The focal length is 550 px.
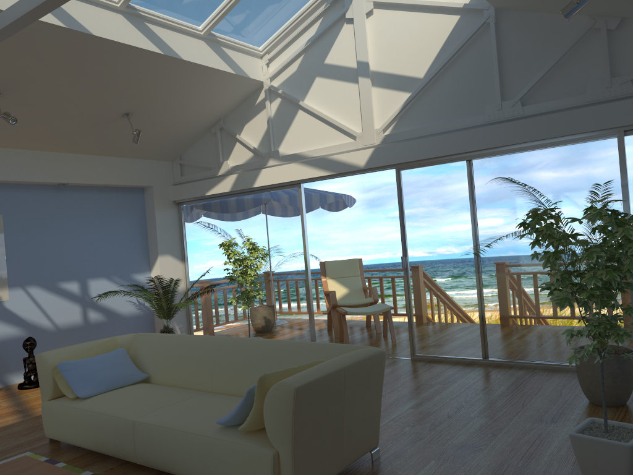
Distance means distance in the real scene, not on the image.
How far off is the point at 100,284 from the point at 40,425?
2.72 metres

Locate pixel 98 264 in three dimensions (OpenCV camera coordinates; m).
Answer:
(-2.74, 0.34, 6.89)

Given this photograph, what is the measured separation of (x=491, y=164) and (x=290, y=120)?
8.16 ft

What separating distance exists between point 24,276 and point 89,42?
2.80m

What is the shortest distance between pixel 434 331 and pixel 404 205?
4.29 ft

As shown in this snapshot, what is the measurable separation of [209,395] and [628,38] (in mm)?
4213

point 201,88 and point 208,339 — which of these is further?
point 201,88

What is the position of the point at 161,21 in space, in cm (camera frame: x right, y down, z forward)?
(-152, -212, 537)

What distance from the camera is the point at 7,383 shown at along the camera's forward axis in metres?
5.93

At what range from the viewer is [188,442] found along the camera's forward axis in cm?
292

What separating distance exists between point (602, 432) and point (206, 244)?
5.59 meters

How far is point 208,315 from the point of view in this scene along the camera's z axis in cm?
748

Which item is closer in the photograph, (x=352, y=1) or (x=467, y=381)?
(x=467, y=381)

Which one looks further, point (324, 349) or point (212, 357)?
point (212, 357)

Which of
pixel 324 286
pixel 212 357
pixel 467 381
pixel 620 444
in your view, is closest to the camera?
pixel 620 444

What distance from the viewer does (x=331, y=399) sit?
9.10 ft

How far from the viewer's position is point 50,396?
387 cm

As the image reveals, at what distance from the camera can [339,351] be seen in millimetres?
3267

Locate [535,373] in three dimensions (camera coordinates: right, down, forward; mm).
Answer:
(1880, 1170, 4704)

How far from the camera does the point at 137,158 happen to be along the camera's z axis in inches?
284

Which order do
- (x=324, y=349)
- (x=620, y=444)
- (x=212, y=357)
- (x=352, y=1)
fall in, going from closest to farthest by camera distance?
1. (x=620, y=444)
2. (x=324, y=349)
3. (x=212, y=357)
4. (x=352, y=1)

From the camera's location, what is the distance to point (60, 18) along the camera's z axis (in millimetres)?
4578

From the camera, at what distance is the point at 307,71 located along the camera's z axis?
20.6ft
